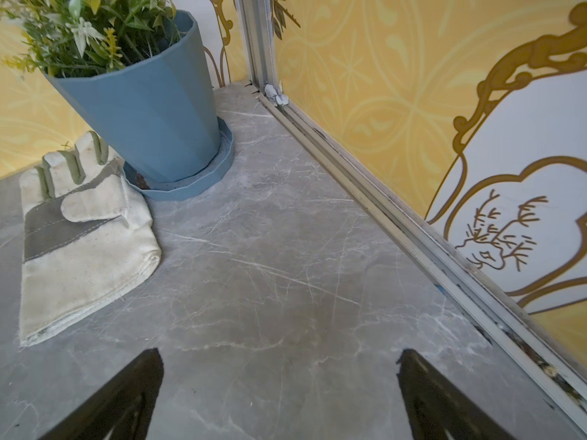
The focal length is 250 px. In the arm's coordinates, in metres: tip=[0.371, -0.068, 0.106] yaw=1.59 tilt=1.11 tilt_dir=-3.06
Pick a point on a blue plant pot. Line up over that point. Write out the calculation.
Blue plant pot: at (150, 114)
Going straight down, the gripper lands at: (291, 390)
Offset right in the picture ~ -0.112 m
Offset up in the picture ~ 0.183 m
Picture right, in the arm's axes = (cos(yaw), sin(yaw)) = (cos(1.59), sin(1.59)) = (-0.019, 1.000)
Picture up, in the arm's axes = (-sin(yaw), cos(yaw)) = (-1.000, -0.019)
Move = offset right * picture right + offset up * picture up = -0.112 * (-0.019, 1.000) + 0.183 * (-1.000, -0.019) = (-0.181, -0.115) m
Goal = tip + move = (0.371, -0.068) + (-0.181, -0.115) = (0.190, -0.183) m
Distance to move = sqrt((-0.181)**2 + (-0.115)**2) = 0.214 m
Lined up before moving (within 0.02 m)? 0.214 >= 0.02, so no
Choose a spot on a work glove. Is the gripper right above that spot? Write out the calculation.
Work glove: at (77, 243)
Going straight down, the gripper lands at: (291, 390)
Offset right in the picture ~ -0.222 m
Offset up in the picture ~ 0.121 m
Picture right, in the arm's axes = (cos(yaw), sin(yaw)) = (cos(1.59), sin(1.59)) = (-0.019, 1.000)
Picture up, in the arm's axes = (-sin(yaw), cos(yaw)) = (-1.000, -0.019)
Move = offset right * picture right + offset up * picture up = -0.222 * (-0.019, 1.000) + 0.121 * (-1.000, -0.019) = (-0.117, -0.224) m
Goal = tip + move = (0.371, -0.068) + (-0.117, -0.224) = (0.254, -0.292) m
Distance to move = sqrt((-0.117)**2 + (-0.224)**2) = 0.253 m
Lined up (within 0.02 m)? 0.253 >= 0.02, so no
